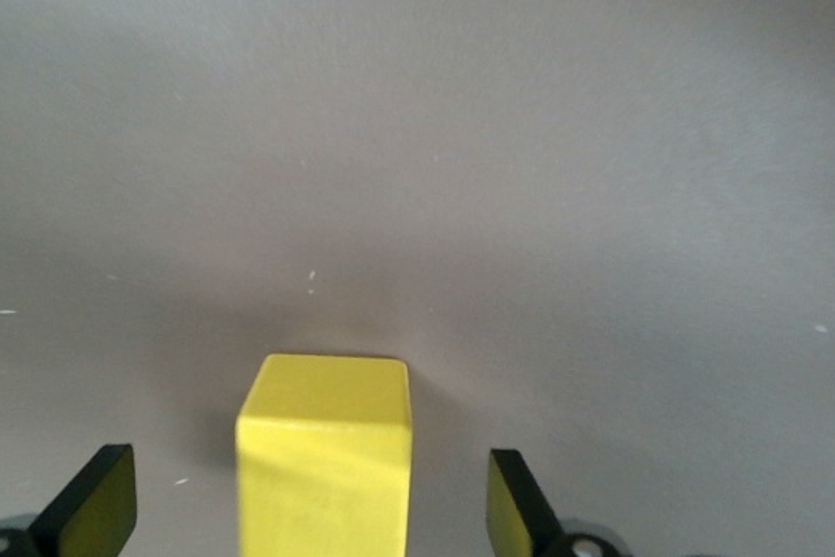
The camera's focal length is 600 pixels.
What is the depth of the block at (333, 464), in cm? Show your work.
Physical span ≈ 4.7 cm
Edges: (238, 461), (409, 468)
Apparent span = √((409 - 238)² + (468 - 461)²) = 171 px
Distance = focal length × physical span / apparent span = 600 × 4.7 / 171 = 16.5 cm
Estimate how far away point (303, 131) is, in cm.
19.3
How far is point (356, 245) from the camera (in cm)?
20.0
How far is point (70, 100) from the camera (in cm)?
19.4
